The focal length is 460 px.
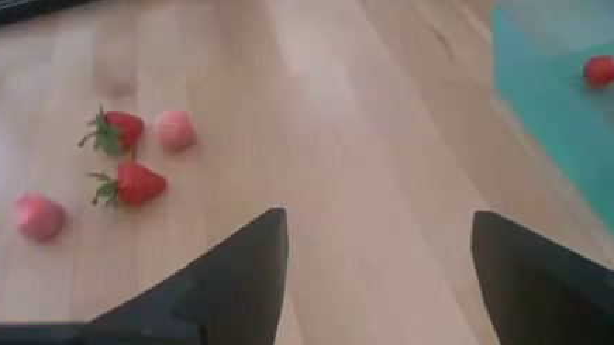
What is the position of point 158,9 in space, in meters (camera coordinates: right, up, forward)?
(-0.171, 0.190, 0.539)

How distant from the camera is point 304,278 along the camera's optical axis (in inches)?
11.44

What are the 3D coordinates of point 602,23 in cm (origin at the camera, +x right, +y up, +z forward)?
(24.6, 12.4, 35.7)

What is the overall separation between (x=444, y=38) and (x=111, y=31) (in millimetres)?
365

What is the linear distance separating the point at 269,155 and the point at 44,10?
405 mm

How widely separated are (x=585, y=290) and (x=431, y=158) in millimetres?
273

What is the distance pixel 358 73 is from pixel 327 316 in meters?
0.220

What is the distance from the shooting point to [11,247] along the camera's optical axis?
0.352 metres

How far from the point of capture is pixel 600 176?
0.854 feet

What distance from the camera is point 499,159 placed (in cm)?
31.8

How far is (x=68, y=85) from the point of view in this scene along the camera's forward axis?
47.3 centimetres

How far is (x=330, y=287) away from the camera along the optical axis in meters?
0.283

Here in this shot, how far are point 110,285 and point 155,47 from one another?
27.0 centimetres

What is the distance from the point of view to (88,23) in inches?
21.49

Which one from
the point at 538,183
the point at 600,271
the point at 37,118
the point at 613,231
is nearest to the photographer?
the point at 600,271

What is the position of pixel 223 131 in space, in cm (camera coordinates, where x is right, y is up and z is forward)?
(-6.9, 3.4, 38.9)

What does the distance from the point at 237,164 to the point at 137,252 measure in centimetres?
9.5

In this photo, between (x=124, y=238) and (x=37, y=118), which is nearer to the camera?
(x=124, y=238)

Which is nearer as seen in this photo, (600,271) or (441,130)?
(600,271)

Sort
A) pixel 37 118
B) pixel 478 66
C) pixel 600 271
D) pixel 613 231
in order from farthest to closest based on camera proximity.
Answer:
pixel 37 118 > pixel 478 66 > pixel 613 231 > pixel 600 271

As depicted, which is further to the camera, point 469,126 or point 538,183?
point 469,126

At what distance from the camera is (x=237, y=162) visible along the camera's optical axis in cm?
36.4

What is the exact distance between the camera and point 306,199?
1.081 ft
